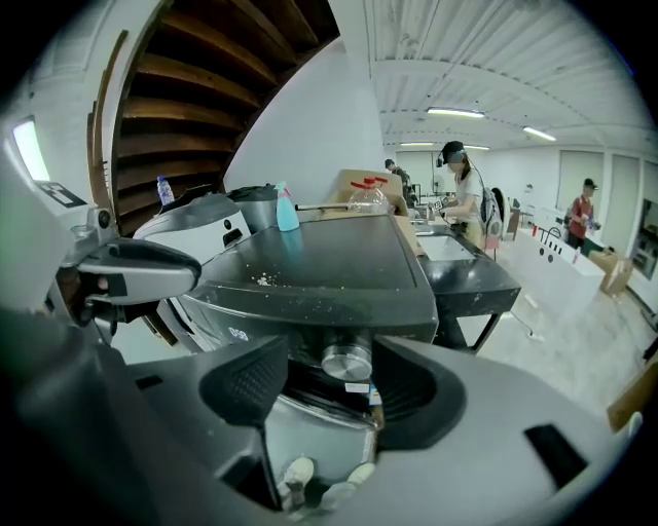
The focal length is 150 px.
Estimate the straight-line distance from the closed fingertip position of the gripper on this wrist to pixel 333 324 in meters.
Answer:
0.062

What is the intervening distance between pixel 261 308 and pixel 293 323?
58 millimetres

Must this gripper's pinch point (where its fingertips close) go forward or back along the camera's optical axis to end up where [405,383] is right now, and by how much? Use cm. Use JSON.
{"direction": "back", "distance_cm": 4.2}

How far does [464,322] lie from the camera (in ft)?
2.716

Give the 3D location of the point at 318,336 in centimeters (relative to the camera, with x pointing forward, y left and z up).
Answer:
(17.4, 1.2, -9.1)

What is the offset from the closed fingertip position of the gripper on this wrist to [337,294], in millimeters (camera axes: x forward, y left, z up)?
(100, -20, 7)

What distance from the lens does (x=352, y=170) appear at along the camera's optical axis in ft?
4.377

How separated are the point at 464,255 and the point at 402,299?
37.40 inches

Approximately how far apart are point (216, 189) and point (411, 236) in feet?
7.203

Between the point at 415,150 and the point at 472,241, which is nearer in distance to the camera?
the point at 472,241

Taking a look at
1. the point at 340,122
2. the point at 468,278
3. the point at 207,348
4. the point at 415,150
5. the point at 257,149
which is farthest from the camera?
the point at 415,150

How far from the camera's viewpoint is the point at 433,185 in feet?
17.137

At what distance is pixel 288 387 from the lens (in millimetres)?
243

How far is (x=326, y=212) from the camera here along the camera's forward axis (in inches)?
34.80

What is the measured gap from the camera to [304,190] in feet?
5.010

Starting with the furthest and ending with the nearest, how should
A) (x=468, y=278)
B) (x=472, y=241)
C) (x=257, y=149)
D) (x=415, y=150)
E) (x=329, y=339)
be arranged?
(x=415, y=150)
(x=257, y=149)
(x=472, y=241)
(x=468, y=278)
(x=329, y=339)

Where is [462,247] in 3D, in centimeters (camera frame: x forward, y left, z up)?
(86.8, -91.5, 8.9)

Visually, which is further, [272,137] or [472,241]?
[272,137]

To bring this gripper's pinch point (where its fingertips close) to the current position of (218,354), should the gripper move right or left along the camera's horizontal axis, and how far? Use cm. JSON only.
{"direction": "left", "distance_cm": 3.9}

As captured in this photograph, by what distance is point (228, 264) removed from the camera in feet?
1.243

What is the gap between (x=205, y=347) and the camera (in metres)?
0.663

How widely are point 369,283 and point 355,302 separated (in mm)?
46

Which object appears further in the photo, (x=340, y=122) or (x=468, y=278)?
(x=340, y=122)

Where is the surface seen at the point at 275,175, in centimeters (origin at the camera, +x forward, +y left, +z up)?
(147.6, 55.8, 89.6)

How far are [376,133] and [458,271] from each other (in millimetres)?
1830

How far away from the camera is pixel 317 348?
18.4cm

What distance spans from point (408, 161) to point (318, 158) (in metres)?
5.593
